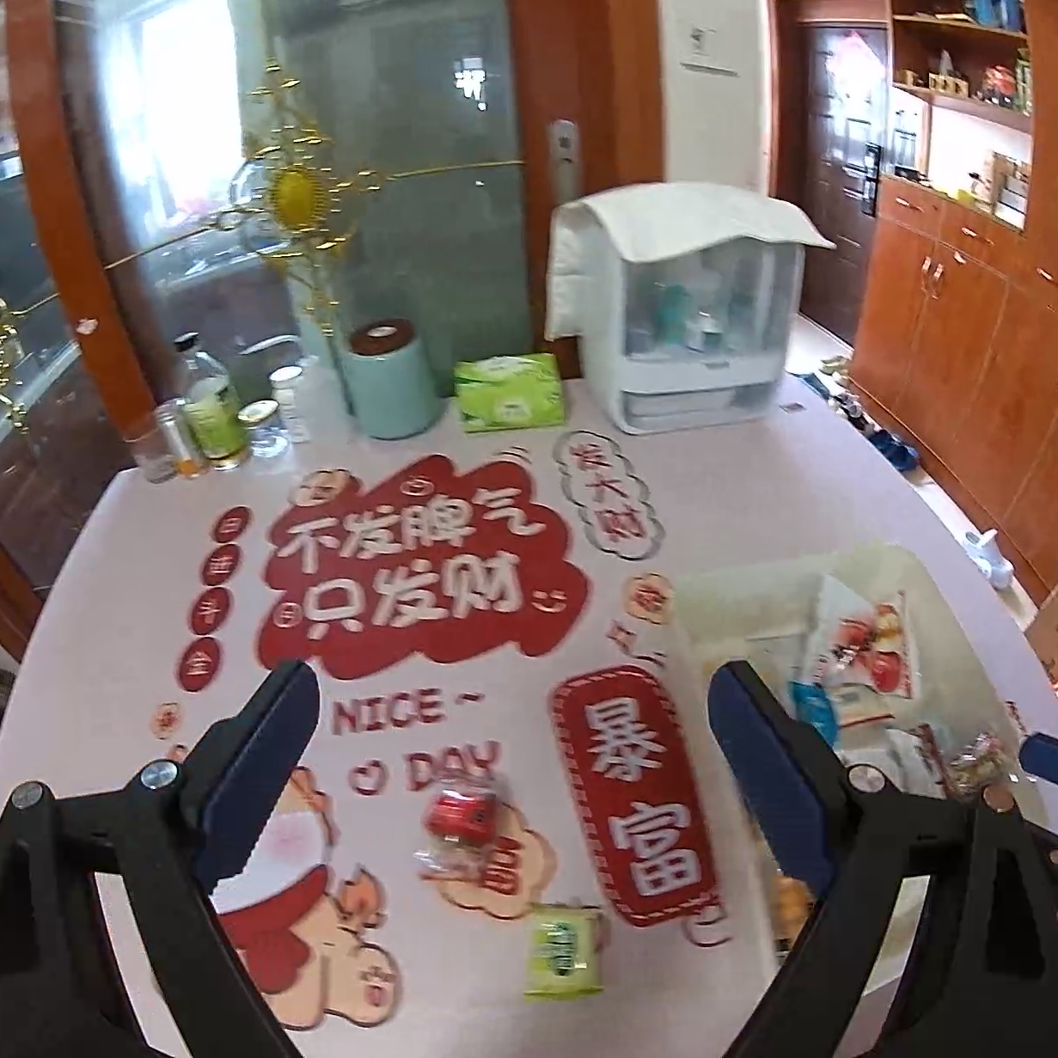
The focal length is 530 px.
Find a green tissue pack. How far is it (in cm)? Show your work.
Position in the image: (503, 392)
Edge pixels: (456, 397), (562, 388)
Apparent size = sqrt((562 - 456)^2 + (397 - 388)^2) = 106 px
Actual size ≈ 12.8 cm
Depth = focal length * actual size / apparent size = 530 * 12.8 / 106 = 64.0 cm
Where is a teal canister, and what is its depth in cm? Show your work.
Position in the image: (388, 373)
Edge pixels: (350, 395), (429, 365)
Apparent size = sqrt((429 - 350)^2 + (395 - 365)^2) = 85 px
Actual size ≈ 10.5 cm
Depth = focal length * actual size / apparent size = 530 * 10.5 / 85 = 65.5 cm
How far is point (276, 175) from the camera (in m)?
0.501
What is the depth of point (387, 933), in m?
0.265
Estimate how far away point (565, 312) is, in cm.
63.2
